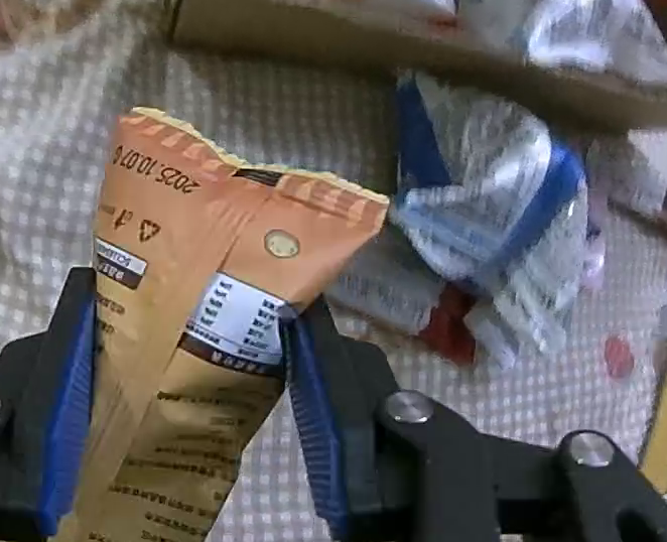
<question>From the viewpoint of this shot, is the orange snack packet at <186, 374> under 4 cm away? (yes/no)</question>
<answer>no</answer>
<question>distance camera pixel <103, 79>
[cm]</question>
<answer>21.1 cm</answer>
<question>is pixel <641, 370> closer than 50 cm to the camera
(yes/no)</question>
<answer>yes</answer>
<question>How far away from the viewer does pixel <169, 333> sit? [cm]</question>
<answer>10.6 cm</answer>
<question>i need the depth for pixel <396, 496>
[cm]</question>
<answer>7.7 cm</answer>
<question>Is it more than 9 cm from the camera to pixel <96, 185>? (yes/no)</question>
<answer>yes</answer>
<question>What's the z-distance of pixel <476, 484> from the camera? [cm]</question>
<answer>7.4 cm</answer>
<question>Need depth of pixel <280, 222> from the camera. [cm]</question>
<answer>11.0 cm</answer>
